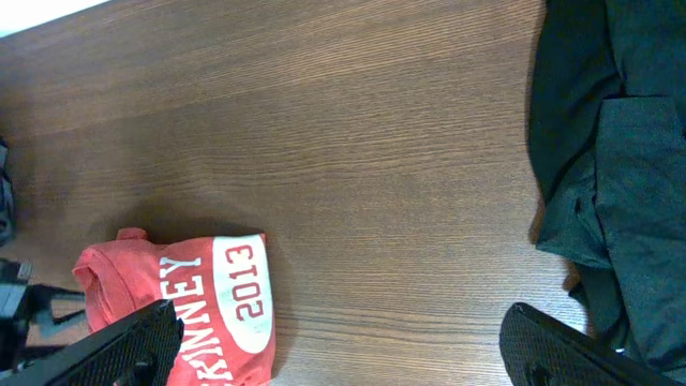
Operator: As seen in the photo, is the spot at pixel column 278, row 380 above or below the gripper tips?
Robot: below
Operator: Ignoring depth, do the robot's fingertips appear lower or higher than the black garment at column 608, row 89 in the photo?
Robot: lower
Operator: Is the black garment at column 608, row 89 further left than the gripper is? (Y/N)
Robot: N
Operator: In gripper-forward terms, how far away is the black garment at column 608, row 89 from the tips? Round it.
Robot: 8 inches
